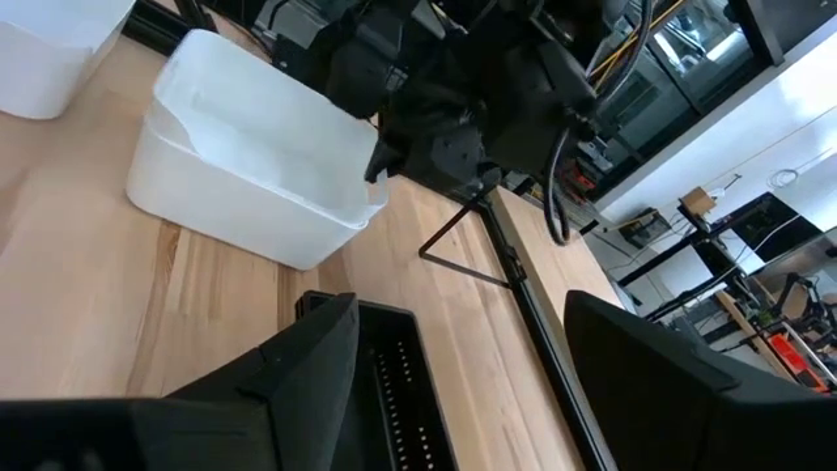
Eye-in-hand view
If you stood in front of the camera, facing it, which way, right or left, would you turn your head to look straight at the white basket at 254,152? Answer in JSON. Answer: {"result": "right"}
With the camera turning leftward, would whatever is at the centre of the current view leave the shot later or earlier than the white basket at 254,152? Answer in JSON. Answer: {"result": "earlier"}
